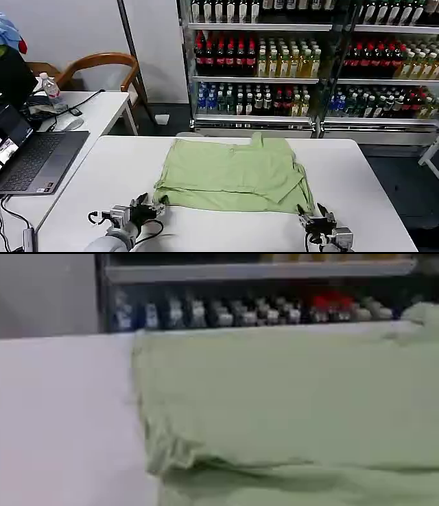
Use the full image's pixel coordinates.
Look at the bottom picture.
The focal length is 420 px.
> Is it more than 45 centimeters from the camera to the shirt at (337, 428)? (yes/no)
no
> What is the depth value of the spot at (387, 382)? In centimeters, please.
About 41.0 centimeters from the camera.
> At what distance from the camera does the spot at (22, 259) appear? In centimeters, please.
159.1 centimeters from the camera.
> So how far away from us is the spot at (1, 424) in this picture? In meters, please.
I'd say 0.299 meters.
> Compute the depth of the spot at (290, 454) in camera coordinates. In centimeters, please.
The depth is 29.2 centimeters.
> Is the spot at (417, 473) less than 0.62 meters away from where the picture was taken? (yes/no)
yes
